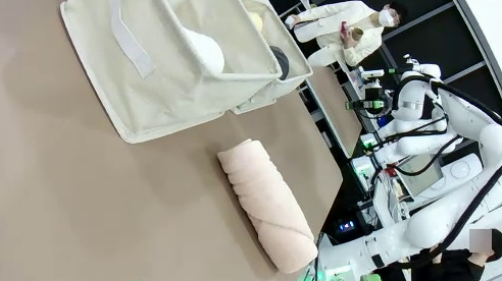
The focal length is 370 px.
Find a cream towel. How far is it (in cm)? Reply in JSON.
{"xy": [268, 203], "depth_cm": 54.4}
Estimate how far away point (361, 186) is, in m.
2.04
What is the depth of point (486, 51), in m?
3.48
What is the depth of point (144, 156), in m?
0.43
